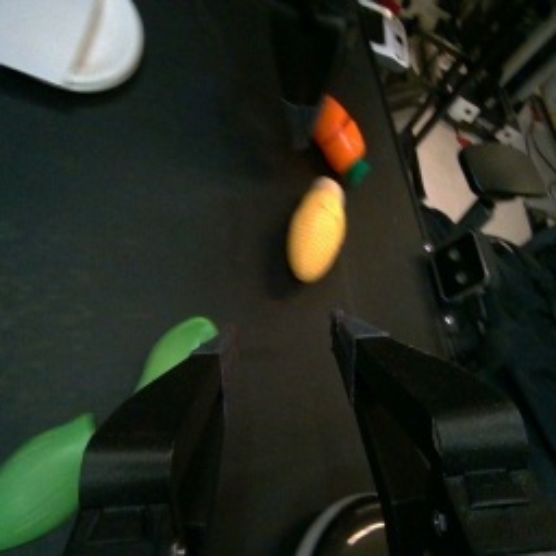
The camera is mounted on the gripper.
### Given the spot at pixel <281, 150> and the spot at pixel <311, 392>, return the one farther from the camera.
The spot at pixel <281, 150>.

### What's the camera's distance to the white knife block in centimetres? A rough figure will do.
There isn't a white knife block in this view.

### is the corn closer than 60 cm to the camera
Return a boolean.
True

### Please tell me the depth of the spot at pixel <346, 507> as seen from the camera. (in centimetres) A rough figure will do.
20 cm.

